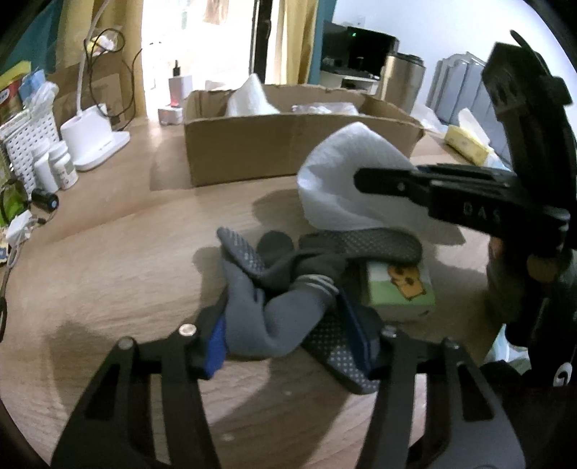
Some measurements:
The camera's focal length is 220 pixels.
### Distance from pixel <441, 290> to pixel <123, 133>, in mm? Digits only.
458

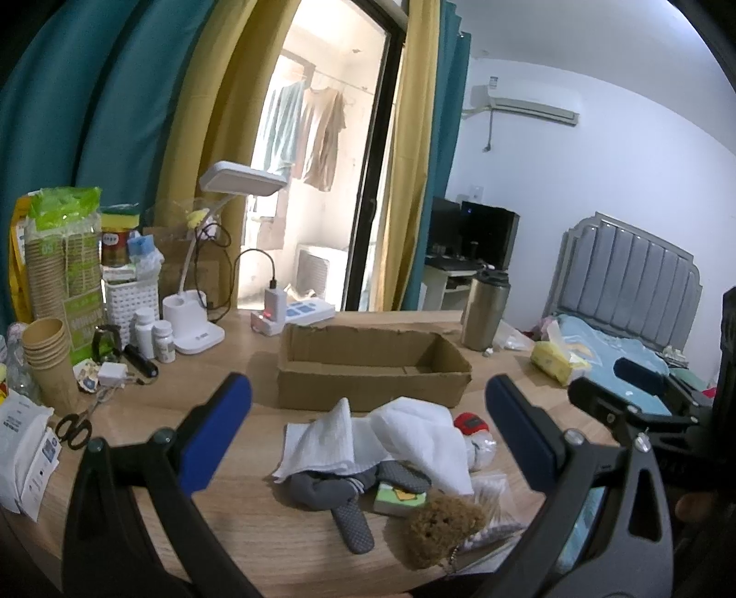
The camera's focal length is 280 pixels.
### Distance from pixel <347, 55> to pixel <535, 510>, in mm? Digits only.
2363

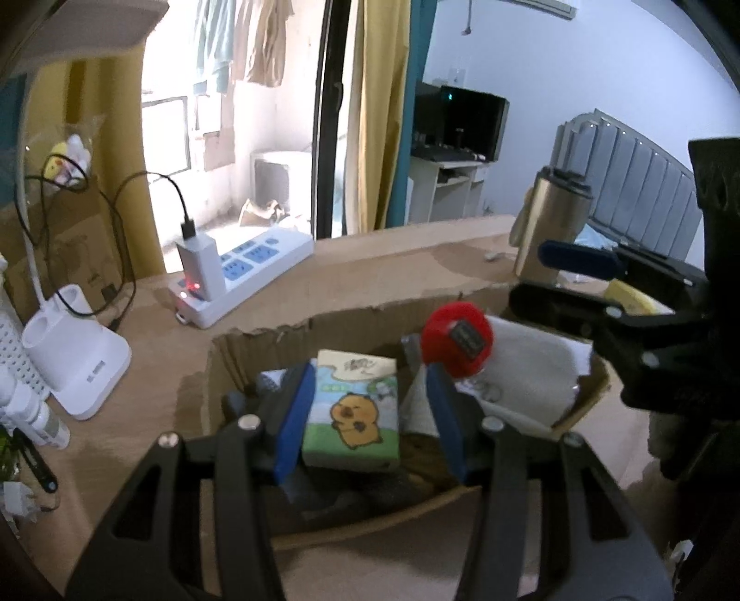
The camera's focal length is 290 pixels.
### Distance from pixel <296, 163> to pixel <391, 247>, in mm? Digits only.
1950

